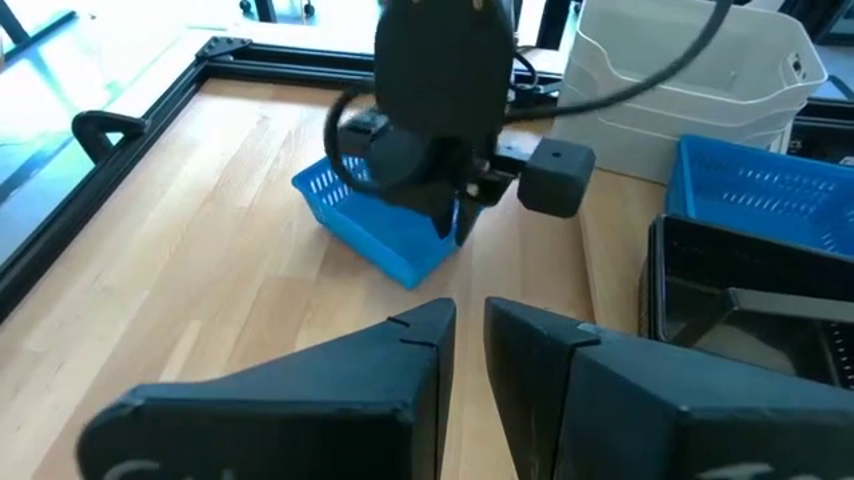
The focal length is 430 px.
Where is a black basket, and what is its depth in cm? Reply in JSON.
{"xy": [713, 267], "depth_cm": 33.8}
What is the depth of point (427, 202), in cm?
27.5
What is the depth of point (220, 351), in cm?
36.0
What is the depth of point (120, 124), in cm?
51.5
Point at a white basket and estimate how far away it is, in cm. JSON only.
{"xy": [754, 75], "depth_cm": 47.0}
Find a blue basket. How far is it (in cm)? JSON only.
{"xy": [402, 228], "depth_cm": 46.2}
